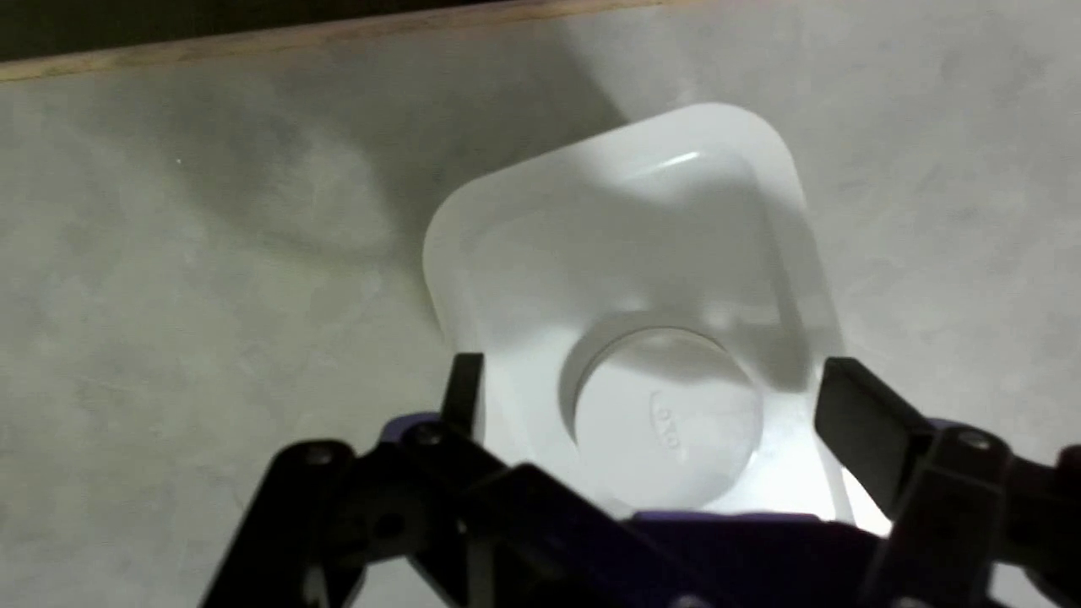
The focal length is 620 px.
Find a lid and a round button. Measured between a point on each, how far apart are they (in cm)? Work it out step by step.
Lid: pixel (626, 229), depth ≈ 17.2 cm
Round button: pixel (667, 422), depth ≈ 17.5 cm
Difference across the image ≈ 5.6 cm
Depth difference = 17.5 - 17.2 = 0.3 cm
Distance = sqrt(difference across the image^2 + depth difference^2) = sqrt(5.6^2 + 0.3^2) = 5.6 cm
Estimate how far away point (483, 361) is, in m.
0.148
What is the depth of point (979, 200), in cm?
31.7
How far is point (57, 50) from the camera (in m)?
0.335
